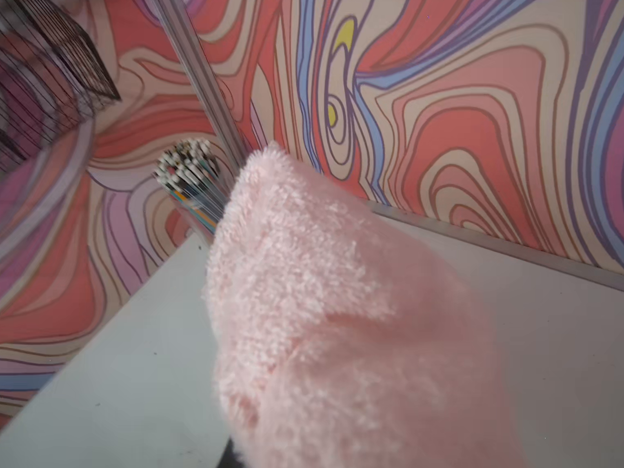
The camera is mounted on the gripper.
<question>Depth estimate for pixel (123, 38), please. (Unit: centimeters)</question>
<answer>Depth: 41.1 cm.</answer>
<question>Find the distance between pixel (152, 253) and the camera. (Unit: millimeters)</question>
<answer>The camera is 551 mm from pixel (152, 253).</answer>
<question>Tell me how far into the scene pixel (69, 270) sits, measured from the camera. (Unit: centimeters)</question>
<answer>44.0 cm from the camera.</answer>
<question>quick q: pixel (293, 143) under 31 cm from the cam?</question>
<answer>Nope.</answer>
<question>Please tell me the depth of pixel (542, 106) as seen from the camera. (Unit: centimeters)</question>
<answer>I'd say 28.6 cm.</answer>
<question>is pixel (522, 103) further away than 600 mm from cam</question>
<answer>Nope.</answer>
